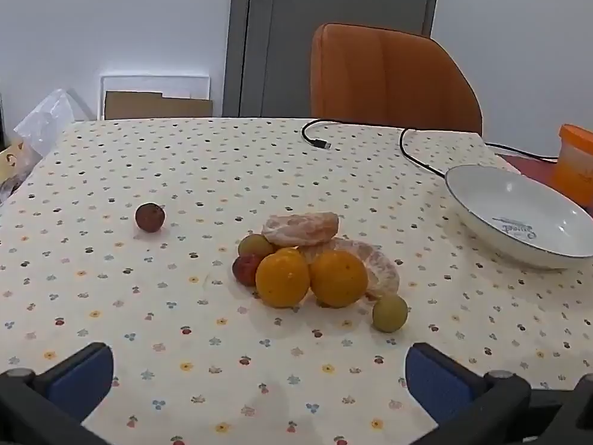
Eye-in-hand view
Query: If the round orange fruit near column 338, row 274 started tipping sideways toward the small dark red fruit near column 147, row 217, which side of the round orange fruit near column 338, row 274, left or right as the camera sees it, would need a brace?
Result: Left
Query: Reading this image like a line of English text, which would you reach first, the round orange fruit near column 338, row 274 or the small dark red fruit near column 147, row 217?
Result: The small dark red fruit
Query: If this picture were projected onto a screen, which side would the greenish-brown round fruit near column 391, row 310 be on for the audience in front: left or right?
Result: Right
